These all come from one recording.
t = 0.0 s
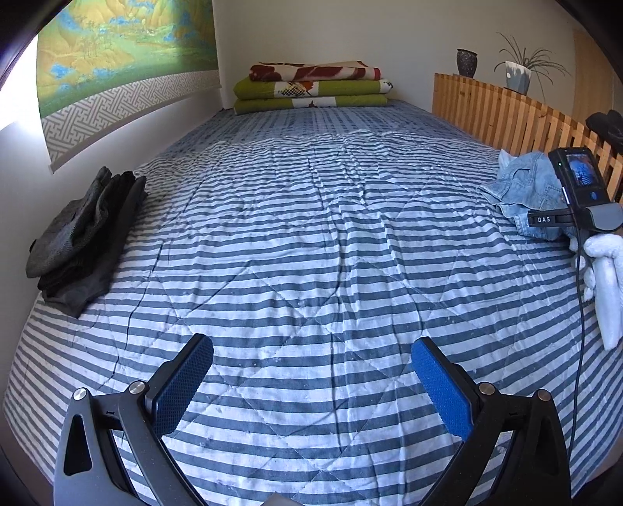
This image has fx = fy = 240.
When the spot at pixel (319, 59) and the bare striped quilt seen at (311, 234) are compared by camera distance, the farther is the spot at pixel (319, 59).
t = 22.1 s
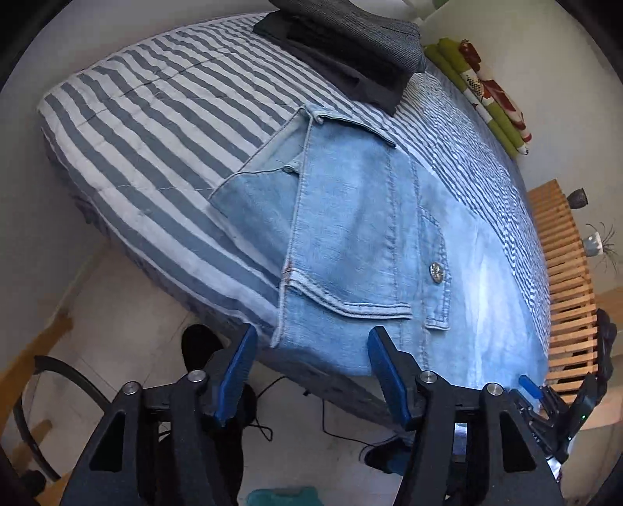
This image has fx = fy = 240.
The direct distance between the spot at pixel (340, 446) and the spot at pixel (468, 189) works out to 767 mm.
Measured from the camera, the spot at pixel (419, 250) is 178 mm away.
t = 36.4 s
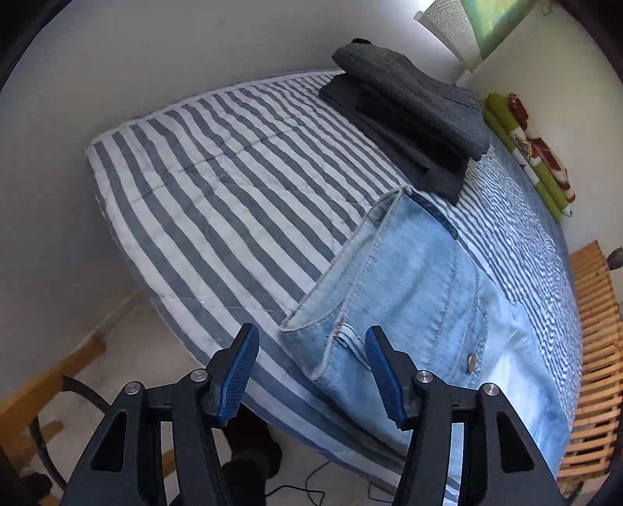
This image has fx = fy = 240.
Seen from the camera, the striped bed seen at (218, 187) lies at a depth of 173 mm.
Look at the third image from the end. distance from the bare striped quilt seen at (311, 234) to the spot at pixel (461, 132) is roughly 982 mm
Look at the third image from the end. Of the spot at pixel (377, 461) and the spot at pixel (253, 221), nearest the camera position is the spot at pixel (377, 461).
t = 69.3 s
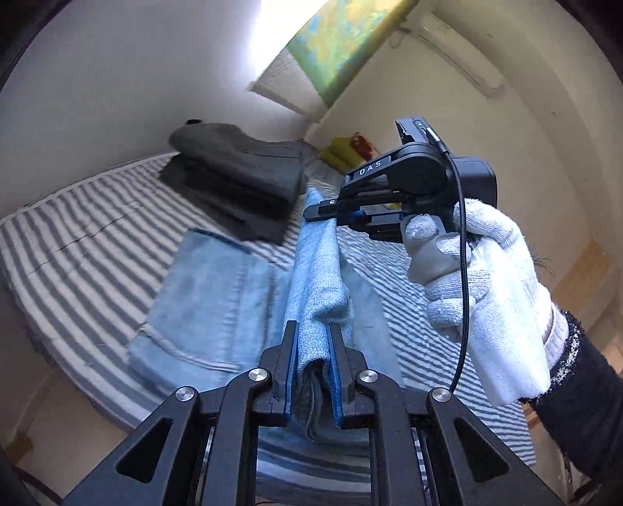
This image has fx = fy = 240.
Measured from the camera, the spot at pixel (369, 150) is 1399 mm away.
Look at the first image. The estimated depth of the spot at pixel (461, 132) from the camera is 796 mm.
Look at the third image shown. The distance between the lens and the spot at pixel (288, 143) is 224 mm.
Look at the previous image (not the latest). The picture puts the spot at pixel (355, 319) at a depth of 134 mm.
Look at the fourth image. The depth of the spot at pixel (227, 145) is 397 mm.
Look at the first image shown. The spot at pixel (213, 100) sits 1260 mm from the camera.
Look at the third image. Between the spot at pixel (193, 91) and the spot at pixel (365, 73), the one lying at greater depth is the spot at pixel (365, 73).
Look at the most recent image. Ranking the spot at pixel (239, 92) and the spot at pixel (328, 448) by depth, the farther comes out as the spot at pixel (239, 92).
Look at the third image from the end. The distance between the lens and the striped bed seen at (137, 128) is 122 mm.
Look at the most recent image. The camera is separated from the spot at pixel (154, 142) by 339 mm.
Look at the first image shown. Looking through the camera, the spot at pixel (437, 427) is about 148 mm away.
